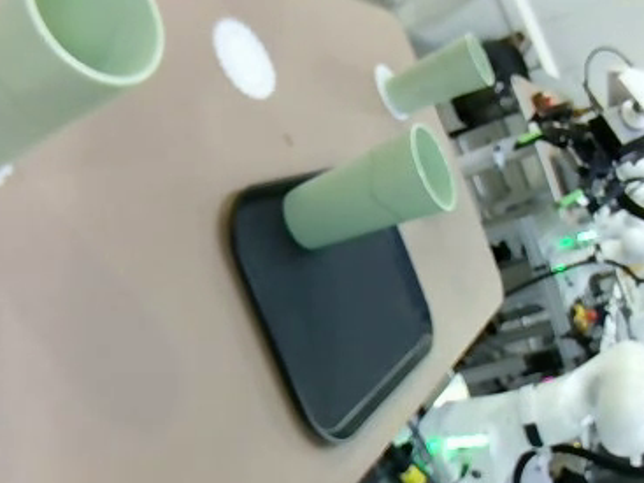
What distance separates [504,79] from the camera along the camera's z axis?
320.2 cm

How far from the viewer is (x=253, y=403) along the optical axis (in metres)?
0.526

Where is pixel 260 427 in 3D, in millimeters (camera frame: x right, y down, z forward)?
(-53, 156, 521)

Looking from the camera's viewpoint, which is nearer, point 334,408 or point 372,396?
point 334,408

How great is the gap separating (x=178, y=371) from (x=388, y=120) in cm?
62.1

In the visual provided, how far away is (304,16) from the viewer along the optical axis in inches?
33.74

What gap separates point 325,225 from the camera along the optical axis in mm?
626

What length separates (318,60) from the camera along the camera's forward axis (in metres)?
0.848

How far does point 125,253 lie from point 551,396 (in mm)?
804

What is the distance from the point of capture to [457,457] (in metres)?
1.032

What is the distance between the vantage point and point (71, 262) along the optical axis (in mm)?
419

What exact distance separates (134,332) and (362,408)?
293mm

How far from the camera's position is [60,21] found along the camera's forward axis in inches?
12.97

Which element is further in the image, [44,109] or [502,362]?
[502,362]

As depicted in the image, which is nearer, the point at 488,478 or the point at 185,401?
the point at 185,401

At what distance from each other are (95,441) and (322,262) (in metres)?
0.352

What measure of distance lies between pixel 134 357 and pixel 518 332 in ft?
8.040

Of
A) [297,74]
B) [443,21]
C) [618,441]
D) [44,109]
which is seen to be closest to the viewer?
[44,109]

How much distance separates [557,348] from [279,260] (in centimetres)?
223.1

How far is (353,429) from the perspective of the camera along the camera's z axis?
2.000ft

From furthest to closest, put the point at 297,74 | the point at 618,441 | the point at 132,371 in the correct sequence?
the point at 618,441 > the point at 297,74 > the point at 132,371

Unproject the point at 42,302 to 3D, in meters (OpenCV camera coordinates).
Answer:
(-0.183, 0.037, 0.391)

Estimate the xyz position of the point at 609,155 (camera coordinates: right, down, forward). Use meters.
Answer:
(0.358, -0.113, 0.742)
